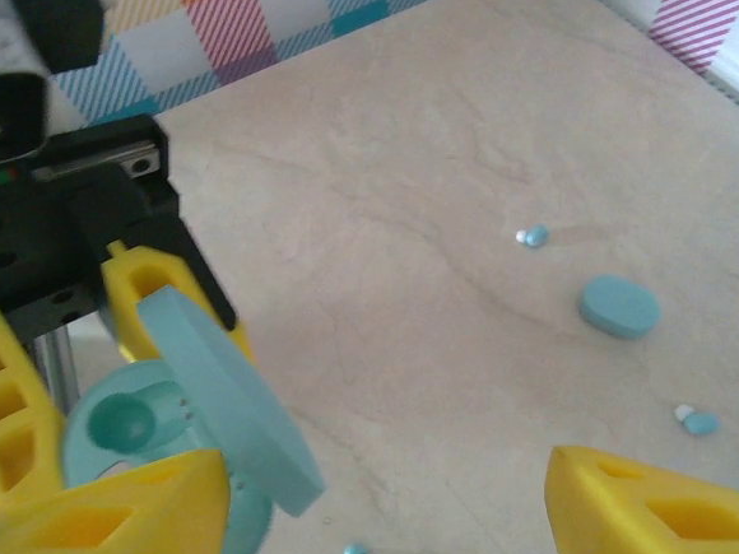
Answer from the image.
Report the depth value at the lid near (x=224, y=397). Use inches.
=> It's about 4.0 inches away.
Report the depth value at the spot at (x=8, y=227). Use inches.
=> It's about 5.2 inches away.
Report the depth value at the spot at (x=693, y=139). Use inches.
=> It's about 19.5 inches away.
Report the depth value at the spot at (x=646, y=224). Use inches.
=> It's about 17.9 inches away.
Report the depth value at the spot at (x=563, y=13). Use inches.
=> It's about 24.3 inches away.
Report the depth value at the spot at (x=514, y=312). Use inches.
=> It's about 16.9 inches away.
